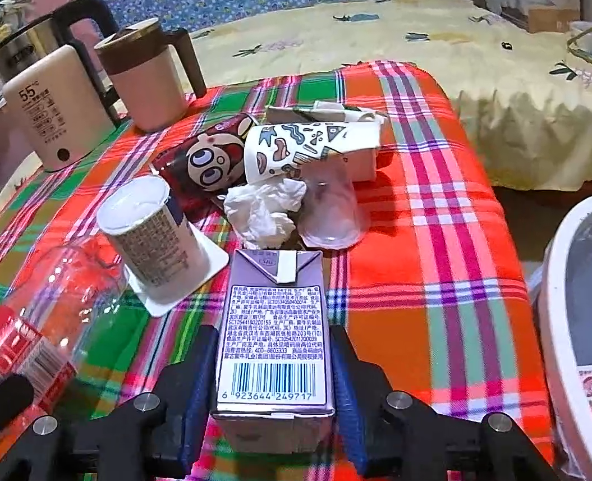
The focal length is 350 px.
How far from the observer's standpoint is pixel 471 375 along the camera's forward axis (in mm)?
133

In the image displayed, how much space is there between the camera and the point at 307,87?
370 mm

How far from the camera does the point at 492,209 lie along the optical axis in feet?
0.654

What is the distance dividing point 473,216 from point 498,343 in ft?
0.280

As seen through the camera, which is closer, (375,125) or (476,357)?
(476,357)

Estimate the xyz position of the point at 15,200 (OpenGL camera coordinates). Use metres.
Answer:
(-0.393, 0.061, -0.368)

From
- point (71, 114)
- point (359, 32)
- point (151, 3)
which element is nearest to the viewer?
point (71, 114)

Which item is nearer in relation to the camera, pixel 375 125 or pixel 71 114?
pixel 375 125

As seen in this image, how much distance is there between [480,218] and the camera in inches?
7.59

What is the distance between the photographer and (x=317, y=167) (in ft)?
0.583

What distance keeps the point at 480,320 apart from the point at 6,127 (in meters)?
1.274

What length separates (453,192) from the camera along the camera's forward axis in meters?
0.213

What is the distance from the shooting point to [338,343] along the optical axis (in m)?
0.104

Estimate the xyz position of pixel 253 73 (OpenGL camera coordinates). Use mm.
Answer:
(-87, 366, -693)

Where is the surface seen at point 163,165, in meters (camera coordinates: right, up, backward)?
(-0.090, 0.052, -0.221)

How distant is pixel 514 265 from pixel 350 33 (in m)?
0.883

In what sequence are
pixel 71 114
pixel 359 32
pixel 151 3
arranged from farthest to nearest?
pixel 151 3, pixel 359 32, pixel 71 114

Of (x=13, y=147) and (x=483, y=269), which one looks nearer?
(x=483, y=269)

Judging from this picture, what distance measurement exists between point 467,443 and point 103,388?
0.179 metres

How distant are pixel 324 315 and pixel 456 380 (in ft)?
0.246

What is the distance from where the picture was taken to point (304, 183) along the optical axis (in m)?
0.184

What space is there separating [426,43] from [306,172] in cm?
72.5

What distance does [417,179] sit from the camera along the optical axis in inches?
8.97
